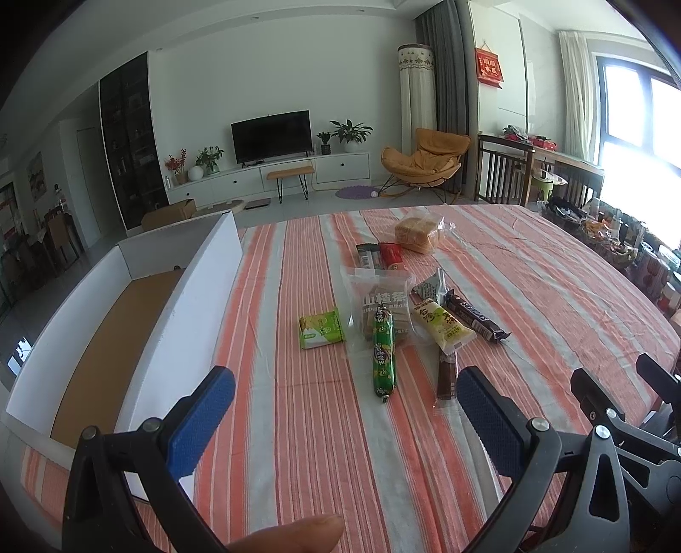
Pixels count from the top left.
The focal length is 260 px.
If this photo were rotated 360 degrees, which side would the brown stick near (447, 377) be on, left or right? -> right
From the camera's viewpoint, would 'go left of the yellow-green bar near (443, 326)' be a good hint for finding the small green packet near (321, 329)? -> yes
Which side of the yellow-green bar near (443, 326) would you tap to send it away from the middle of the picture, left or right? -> left
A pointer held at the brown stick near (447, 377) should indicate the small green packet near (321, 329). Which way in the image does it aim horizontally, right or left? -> left
